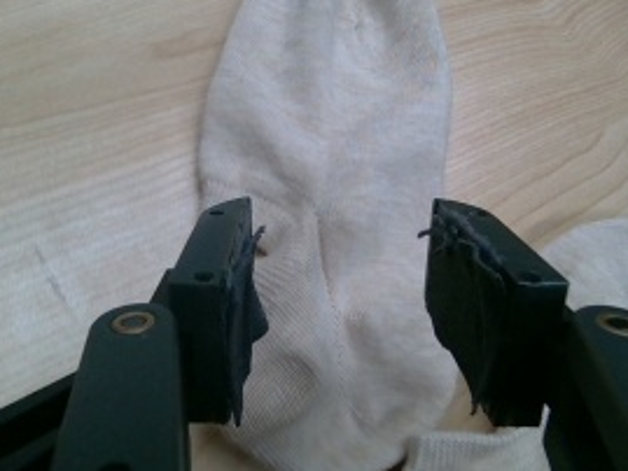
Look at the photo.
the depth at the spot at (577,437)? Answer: Approximately 7.0 cm
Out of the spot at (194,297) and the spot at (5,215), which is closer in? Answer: The spot at (194,297)
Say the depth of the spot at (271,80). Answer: Approximately 16.9 cm
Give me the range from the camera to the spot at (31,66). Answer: Approximately 14.6 cm
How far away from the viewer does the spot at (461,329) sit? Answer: Approximately 8.9 cm
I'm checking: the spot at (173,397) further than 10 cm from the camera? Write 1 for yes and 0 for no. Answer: 0
